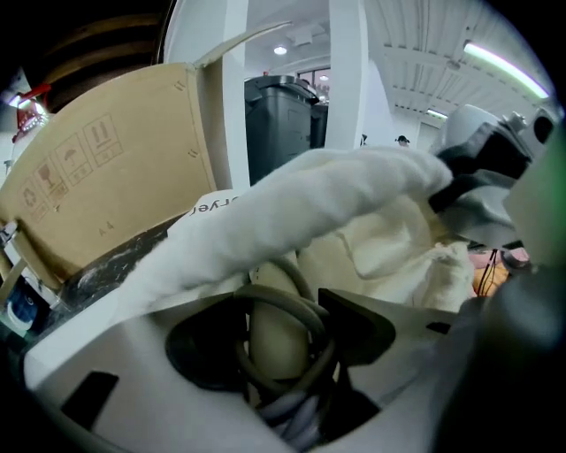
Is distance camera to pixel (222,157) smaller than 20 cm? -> Nope.
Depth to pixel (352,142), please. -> Estimated at 81.3 cm.
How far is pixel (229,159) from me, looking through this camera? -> Close to 48.2 cm.
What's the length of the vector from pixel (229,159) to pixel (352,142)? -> 87.0 cm or so.
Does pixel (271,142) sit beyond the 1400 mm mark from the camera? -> Nope.
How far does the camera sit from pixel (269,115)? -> That's 57.9 cm.
